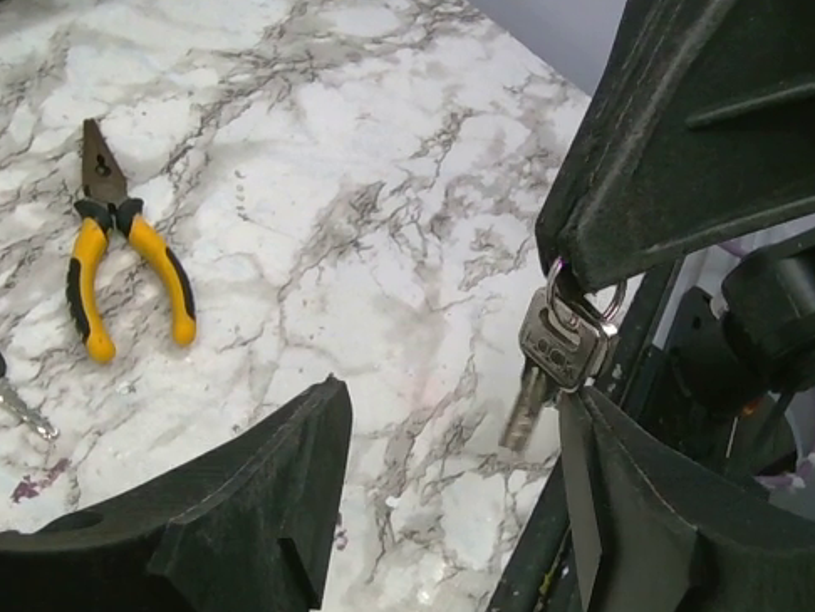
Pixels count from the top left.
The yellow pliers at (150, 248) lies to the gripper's left.
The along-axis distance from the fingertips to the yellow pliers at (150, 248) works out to 17.5 cm.
